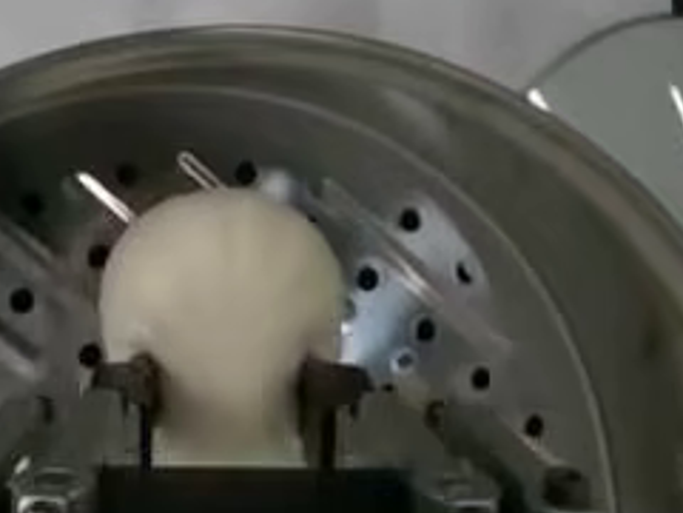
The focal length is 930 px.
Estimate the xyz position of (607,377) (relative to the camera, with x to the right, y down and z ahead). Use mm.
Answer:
(79, 36, 308)

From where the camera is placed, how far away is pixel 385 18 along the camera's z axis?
456 mm

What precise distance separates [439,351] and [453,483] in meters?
0.14

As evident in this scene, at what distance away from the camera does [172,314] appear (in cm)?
23.0

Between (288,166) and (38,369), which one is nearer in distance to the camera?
(38,369)

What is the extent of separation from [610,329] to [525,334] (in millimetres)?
28

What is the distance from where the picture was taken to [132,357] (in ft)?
0.76

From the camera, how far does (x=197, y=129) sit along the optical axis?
0.26 metres

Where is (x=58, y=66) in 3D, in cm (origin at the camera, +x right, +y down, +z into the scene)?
(-5.8, -3.9, 18.3)

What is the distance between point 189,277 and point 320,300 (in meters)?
0.03

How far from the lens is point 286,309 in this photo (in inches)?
9.19

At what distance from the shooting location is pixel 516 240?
0.30m

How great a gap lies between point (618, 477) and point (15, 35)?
283mm

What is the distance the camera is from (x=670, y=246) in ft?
0.80

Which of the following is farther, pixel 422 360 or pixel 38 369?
pixel 422 360

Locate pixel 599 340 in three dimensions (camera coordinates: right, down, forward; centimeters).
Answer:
(7.6, 2.4, 30.3)

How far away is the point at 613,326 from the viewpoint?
0.952 ft

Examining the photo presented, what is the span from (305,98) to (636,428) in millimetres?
142

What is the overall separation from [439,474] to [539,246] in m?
0.14

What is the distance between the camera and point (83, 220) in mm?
253
